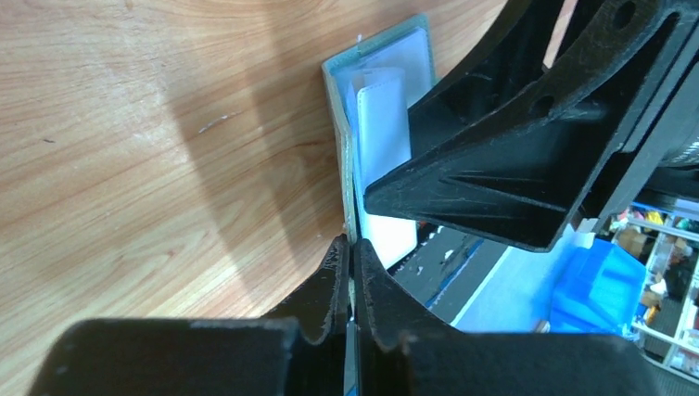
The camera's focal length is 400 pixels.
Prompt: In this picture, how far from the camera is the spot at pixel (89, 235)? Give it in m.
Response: 0.131 m

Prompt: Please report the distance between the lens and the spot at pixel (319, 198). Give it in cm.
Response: 20.4 cm

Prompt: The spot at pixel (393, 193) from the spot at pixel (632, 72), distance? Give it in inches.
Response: 3.5 in

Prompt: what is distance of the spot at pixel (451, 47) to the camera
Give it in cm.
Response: 25.4 cm

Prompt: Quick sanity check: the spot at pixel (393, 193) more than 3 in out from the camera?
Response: Yes

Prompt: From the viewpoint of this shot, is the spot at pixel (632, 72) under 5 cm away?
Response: No

